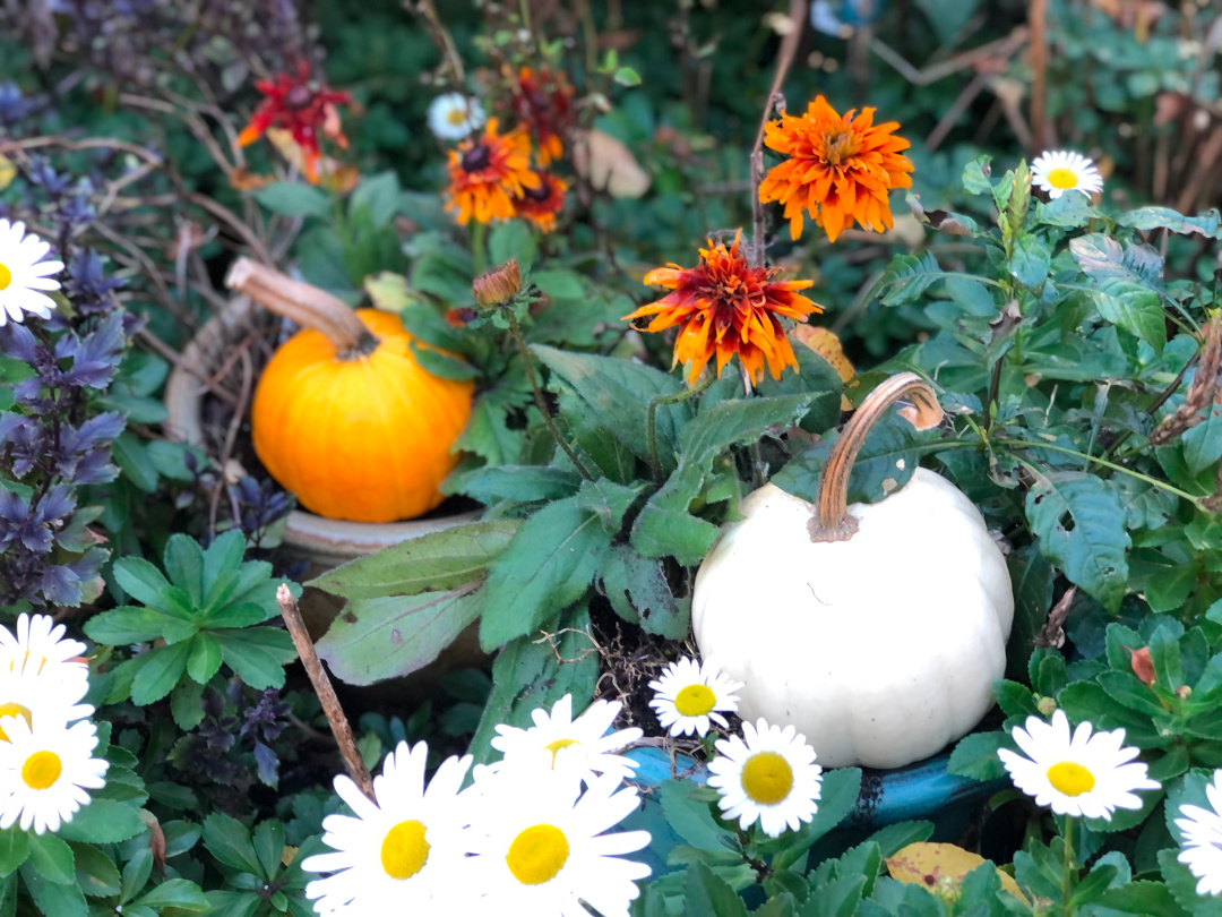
Please, the length of the green leaf at <424, 562>? Round it. Tell me briefly.
Answer:
Roughly 5 in at its longest.
Give me a length estimate for the orange pumpkin at <352, 409>. Round it. Tell me briefly.
Answer:
7 in end to end.
distance from the white pumpkin at <860, 608> to the orange pumpkin at <352, 409>? Round it. Tell me briefly.
Answer:
13 in
Out of the orange pumpkin at <352, 409> and the bare twig at <325, 691>, which is closer in? Answer in a sentence.
Answer:
The nearer one is the bare twig.
Any idea how wide the orange and red flower at <728, 311> is? Round it. Tell me briefly.
Answer:
3 in or so.
how wide the white pumpkin at <860, 608> is? Round it. Answer in a sentence.
Answer:
I'd say 5 in.
